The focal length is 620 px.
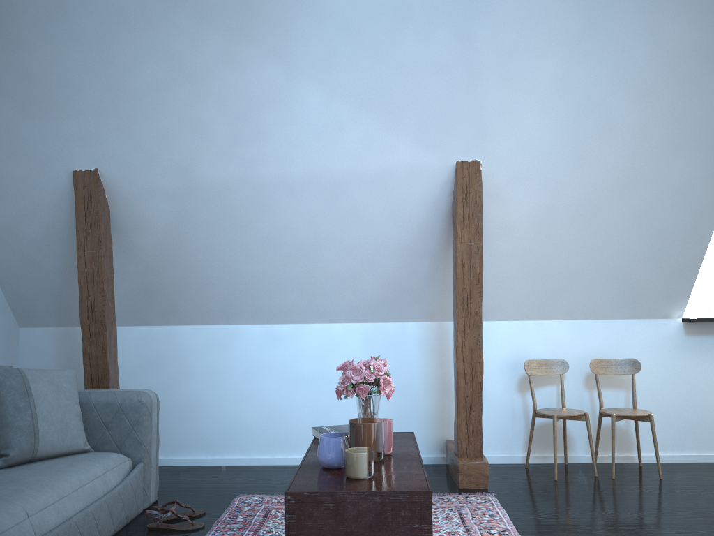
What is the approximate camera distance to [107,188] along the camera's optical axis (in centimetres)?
367

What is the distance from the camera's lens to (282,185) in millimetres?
3637

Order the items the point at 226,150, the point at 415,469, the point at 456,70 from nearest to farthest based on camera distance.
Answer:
the point at 415,469 < the point at 456,70 < the point at 226,150

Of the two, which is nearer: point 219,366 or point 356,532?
point 356,532

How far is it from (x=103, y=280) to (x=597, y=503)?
119 inches

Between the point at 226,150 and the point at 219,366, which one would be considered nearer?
the point at 226,150

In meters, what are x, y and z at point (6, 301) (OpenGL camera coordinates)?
(-2.38, -0.22, -4.19)

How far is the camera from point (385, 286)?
13.3ft

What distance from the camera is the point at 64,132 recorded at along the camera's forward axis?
3.46m

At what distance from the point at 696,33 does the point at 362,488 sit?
110 inches

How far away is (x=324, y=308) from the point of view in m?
4.18

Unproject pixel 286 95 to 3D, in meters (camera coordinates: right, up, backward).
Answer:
(-0.38, 0.92, -3.31)

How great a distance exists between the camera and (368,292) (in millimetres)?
4094

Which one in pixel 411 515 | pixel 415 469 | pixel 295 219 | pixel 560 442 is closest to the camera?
pixel 411 515

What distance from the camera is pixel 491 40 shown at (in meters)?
3.13

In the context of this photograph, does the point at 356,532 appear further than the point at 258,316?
No

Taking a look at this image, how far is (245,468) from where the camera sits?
4.11 m

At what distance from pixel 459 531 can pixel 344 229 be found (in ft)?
5.99

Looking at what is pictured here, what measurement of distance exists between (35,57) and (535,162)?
2746mm

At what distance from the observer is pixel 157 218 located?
149 inches

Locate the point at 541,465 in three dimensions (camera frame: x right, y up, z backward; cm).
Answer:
(121, -130, -407)

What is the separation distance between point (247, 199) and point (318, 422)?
1.60 meters

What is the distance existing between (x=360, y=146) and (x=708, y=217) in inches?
84.2
